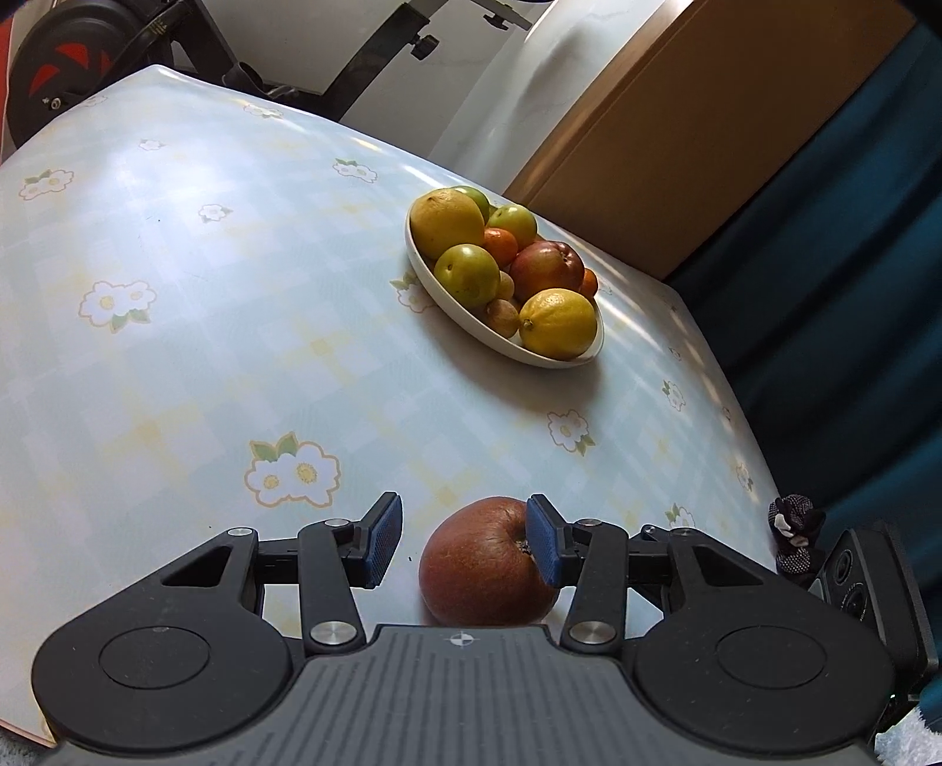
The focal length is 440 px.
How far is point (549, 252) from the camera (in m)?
0.33
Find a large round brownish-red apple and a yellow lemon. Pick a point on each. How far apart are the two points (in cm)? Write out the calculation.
Large round brownish-red apple: at (478, 575), depth ≈ 15.7 cm
Yellow lemon: at (557, 320), depth ≈ 30.0 cm
Gap across the image ≈ 13.6 cm
Depth gap = 30.0 - 15.7 = 14.3 cm
Distance = √(gap across the image² + depth gap²) = √(13.6² + 14.3²) = 19.7 cm
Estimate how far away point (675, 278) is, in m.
0.71
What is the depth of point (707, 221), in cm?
60.2
